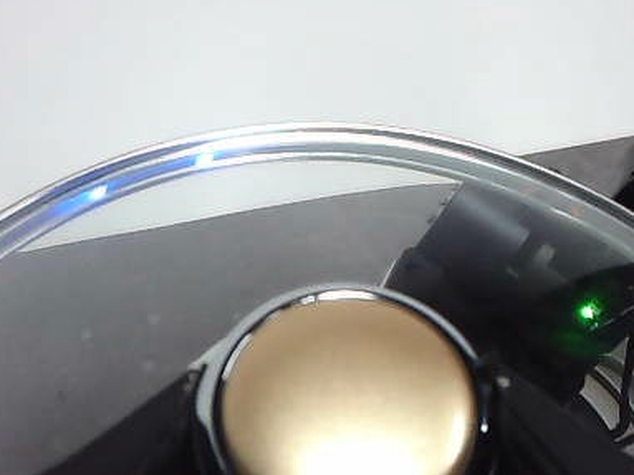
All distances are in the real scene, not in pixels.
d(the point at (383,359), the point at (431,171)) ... 0.143 meters
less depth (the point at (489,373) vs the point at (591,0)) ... the point at (489,373)
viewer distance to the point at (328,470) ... 0.093 meters
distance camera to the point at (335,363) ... 0.103 meters
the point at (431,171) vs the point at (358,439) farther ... the point at (431,171)
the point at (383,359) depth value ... 0.103 meters
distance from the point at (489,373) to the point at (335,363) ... 0.028 meters
